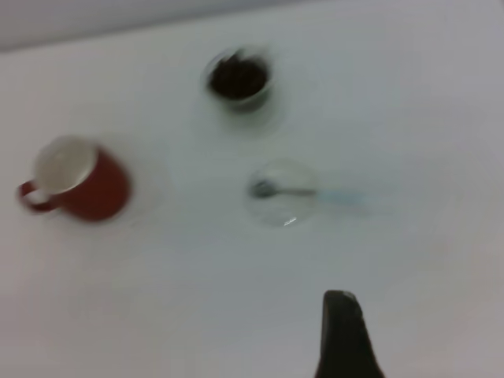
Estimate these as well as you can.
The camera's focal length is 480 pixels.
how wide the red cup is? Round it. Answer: Roughly 11 centimetres.
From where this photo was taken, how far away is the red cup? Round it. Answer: It's roughly 53 centimetres from the lens.
